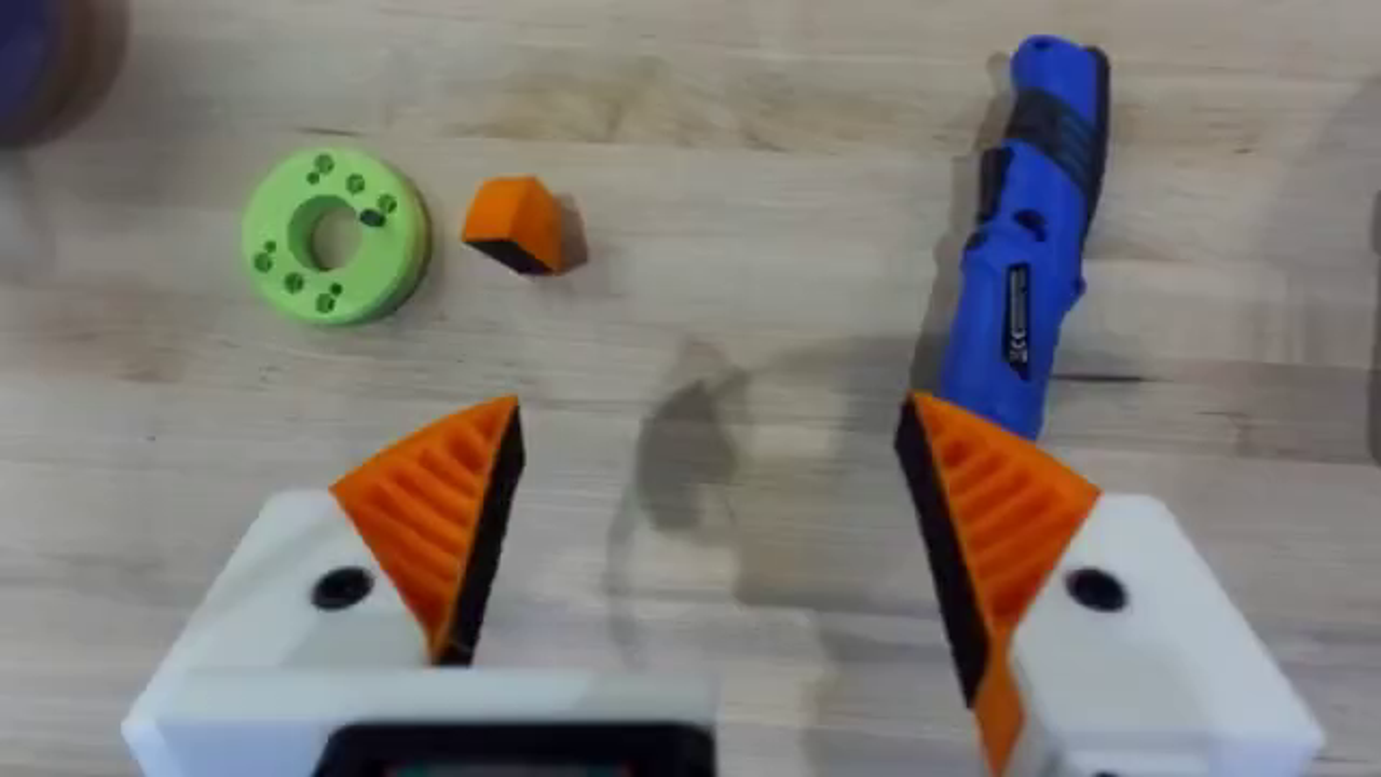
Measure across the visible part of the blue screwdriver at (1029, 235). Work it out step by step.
Actual size ≈ 4.7 cm
Edge pixels: (975, 223), (1082, 247)
Size in the image = sqrt((1082 - 975)^2 + (247 - 223)^2) = 110 px
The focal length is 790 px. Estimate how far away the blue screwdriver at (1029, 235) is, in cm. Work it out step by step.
Depth = focal length * actual size / size in the image = 790 * 4.7 / 110 = 33.8 cm
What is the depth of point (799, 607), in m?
0.39
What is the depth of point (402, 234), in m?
0.39
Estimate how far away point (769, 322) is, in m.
0.40
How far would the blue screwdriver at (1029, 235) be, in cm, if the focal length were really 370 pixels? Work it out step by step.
Depth = focal length * actual size / size in the image = 370 * 4.7 / 110 = 15.8 cm
